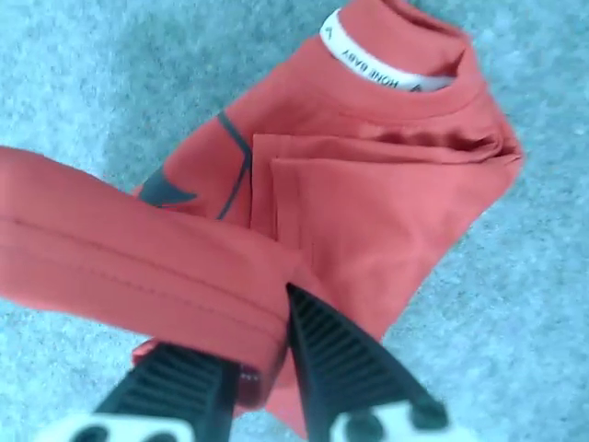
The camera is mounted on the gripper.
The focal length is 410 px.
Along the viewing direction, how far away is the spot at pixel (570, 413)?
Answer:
about 218 millimeters
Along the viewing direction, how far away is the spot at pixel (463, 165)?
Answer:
about 182 millimeters
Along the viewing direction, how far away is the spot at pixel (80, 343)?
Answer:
about 224 millimeters
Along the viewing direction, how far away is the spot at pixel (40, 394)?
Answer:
about 230 millimeters
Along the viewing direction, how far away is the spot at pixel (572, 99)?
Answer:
about 195 millimeters
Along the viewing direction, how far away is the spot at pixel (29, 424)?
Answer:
about 233 millimeters
